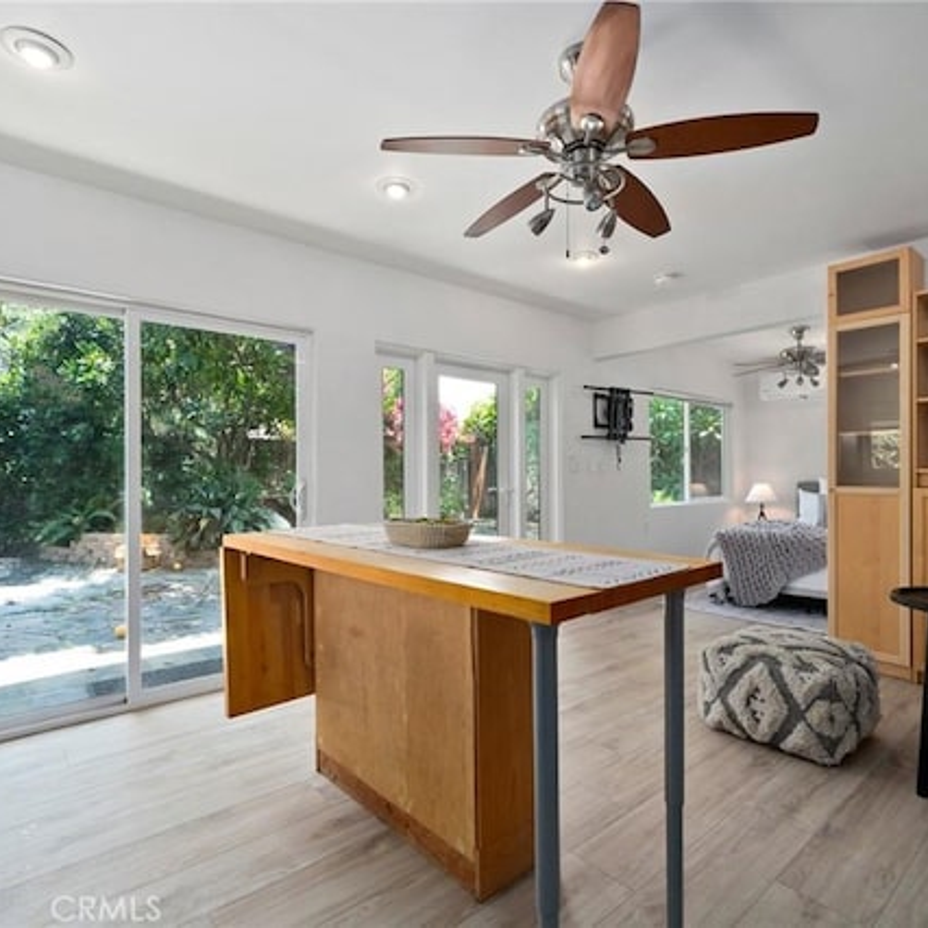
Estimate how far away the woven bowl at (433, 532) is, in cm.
179.0
